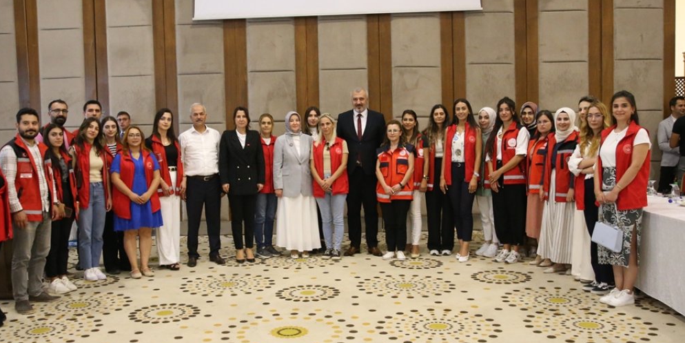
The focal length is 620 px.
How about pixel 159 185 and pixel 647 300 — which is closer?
pixel 647 300

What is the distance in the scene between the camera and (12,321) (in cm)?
398

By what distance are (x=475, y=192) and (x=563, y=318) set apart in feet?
7.07

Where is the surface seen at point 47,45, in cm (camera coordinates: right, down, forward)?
(-382, -163, 789)

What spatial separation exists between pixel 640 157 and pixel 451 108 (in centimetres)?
406

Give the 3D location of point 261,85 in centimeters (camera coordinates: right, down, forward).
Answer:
(-104, -110, 790)

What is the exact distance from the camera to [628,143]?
158 inches

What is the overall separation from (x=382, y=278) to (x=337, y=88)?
11.4ft

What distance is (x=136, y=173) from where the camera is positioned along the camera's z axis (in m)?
5.22

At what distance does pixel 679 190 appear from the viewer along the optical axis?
15.6 feet

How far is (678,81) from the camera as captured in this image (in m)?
9.35

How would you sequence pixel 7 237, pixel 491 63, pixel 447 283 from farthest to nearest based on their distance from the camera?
pixel 491 63, pixel 447 283, pixel 7 237

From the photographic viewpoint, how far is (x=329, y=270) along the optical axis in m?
5.38

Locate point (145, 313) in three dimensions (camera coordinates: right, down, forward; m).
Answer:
(-1.34, 0.97, 4.14)

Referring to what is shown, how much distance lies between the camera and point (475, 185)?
5.76 metres

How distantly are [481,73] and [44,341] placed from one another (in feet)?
19.8

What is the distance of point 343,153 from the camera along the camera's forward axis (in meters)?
5.91

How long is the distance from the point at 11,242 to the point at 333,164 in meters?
2.83

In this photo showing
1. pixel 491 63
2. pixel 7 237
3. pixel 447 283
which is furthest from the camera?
pixel 491 63

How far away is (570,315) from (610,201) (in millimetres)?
779

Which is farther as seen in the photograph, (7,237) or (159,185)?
(159,185)

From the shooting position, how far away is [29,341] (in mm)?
3582

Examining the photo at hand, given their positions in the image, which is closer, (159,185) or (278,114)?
(159,185)
